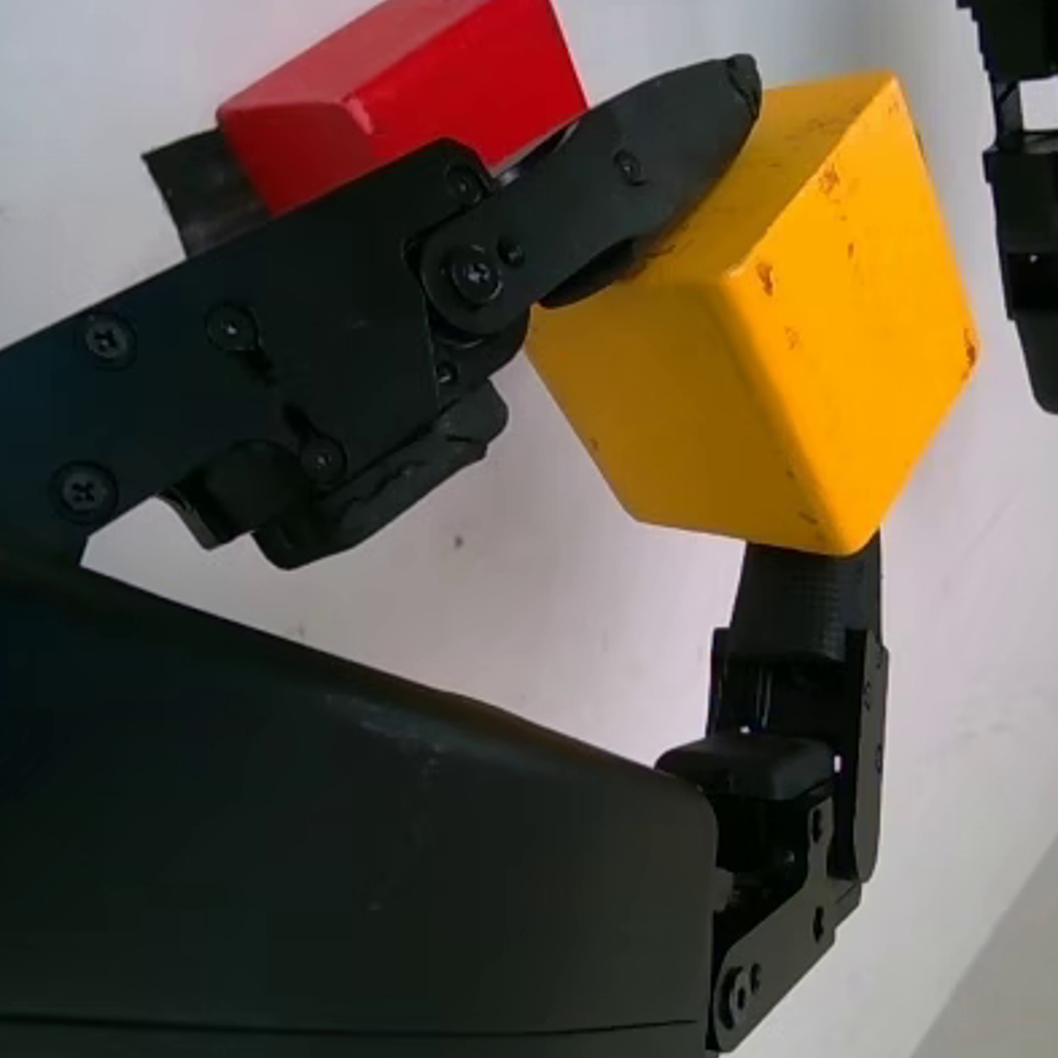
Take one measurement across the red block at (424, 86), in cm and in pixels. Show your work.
Physical size ≈ 6.5 cm
Endpoints: (222, 127), (568, 57)
Size in pixels = sqrt((568 - 222)^2 + (127 - 57)^2) = 353 px
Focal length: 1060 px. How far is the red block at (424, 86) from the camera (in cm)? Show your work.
Distance from the camera = focal length * physical size / size in pixels = 1060 * 6.5 / 353 = 19.5 cm
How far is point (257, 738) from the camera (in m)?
0.061
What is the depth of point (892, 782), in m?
0.523
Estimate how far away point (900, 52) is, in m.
0.367
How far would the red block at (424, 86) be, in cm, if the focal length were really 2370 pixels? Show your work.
Distance from the camera = focal length * physical size / size in pixels = 2370 * 6.5 / 353 = 43.6 cm
